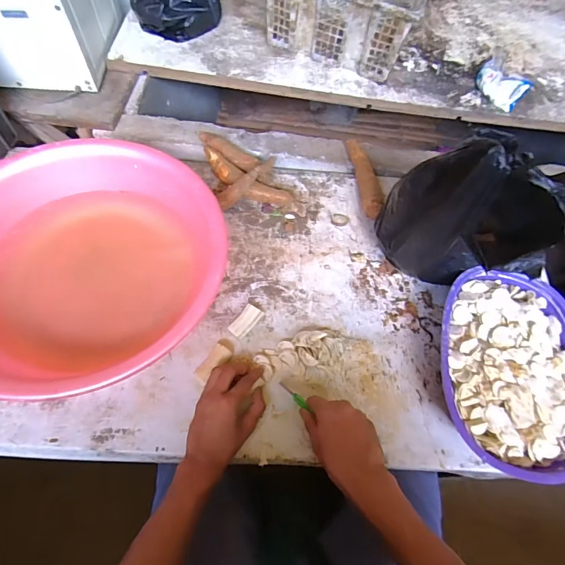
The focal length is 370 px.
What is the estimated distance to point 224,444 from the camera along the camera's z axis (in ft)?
1.56

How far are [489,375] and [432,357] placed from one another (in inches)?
3.53

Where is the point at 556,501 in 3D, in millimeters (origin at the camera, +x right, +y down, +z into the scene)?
(878, 702, 1187)

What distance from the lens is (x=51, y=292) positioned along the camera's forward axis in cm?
62.5

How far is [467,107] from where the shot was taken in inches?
33.58

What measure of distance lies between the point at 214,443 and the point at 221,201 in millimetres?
422

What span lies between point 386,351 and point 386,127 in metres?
1.34

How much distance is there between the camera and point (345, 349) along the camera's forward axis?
0.59m

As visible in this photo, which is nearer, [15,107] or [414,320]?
[414,320]

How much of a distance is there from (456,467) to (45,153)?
800 millimetres

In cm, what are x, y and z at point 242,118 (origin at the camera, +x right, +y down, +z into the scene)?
(-17.3, -70.3, 158.7)

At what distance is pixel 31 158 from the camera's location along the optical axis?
60.3cm

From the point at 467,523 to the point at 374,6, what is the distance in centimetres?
151.8

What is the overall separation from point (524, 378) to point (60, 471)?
1.27 metres

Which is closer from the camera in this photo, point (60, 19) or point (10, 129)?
point (60, 19)

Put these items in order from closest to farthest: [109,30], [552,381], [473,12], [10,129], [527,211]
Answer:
1. [552,381]
2. [527,211]
3. [10,129]
4. [109,30]
5. [473,12]

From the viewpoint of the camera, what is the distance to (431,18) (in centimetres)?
102.9

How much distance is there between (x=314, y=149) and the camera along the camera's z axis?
788mm

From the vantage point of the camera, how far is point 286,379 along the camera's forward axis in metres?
0.56

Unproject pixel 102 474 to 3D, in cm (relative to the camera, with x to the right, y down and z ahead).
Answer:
(-56.9, 60.7, 116.7)

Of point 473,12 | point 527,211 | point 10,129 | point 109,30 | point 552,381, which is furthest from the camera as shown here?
point 473,12

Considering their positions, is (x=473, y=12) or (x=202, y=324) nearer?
(x=202, y=324)

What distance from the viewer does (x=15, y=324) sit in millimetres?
570
